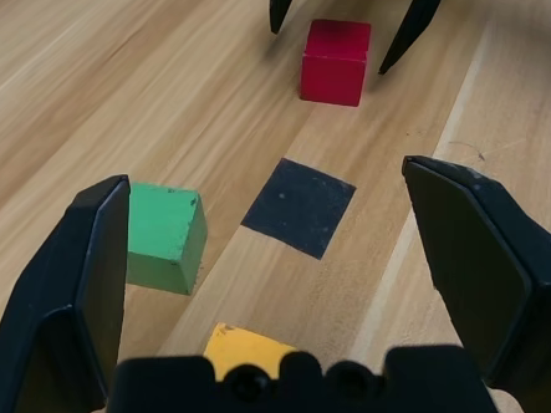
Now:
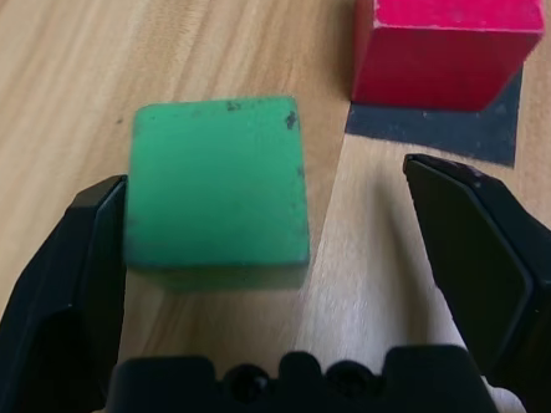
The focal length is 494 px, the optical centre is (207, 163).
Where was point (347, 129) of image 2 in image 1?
[242, 223]
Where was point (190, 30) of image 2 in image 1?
[179, 154]
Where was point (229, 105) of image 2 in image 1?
[169, 190]
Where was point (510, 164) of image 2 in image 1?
[318, 258]
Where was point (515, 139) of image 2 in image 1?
[328, 246]
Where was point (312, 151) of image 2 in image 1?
[220, 229]
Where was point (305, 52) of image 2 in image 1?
[234, 179]
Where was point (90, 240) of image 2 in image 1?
on the gripper
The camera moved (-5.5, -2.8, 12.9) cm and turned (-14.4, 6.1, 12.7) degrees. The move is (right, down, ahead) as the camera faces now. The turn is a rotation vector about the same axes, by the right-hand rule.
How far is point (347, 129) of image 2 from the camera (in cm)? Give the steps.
Same point in image 1: (242, 223)
Lens distortion: small
Corrected for the turn = (242, 223) rotated by (14.4, -6.1, -12.7) degrees = (188, 96)
Parallax in x = 188 - 347 = -159 px
Pixels from centre = 188 - 207 = -19 px
Depth = (focal length * move right - pixels from centre * move ahead) / parallax = (494 * (-5.5) - (-19) * 12.9) / (-159) = (-2717 - (-245.1)) / (-159) = -2471.9 / (-159) = 15.5 cm
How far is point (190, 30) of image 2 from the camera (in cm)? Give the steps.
Same point in image 1: (179, 154)
Lens distortion: small
Corrected for the turn = (179, 154) rotated by (14.4, -6.1, -12.7) degrees = (108, 39)
Parallax in x = 108 - 190 = -82 px
Pixels from centre = 108 - 207 = -99 px
Depth = (focal length * move right - pixels from centre * move ahead) / parallax = (494 * (-5.5) - (-99) * 12.9) / (-82) = (-2717 - (-1277.1)) / (-82) = -1439.9 / (-82) = 17.6 cm
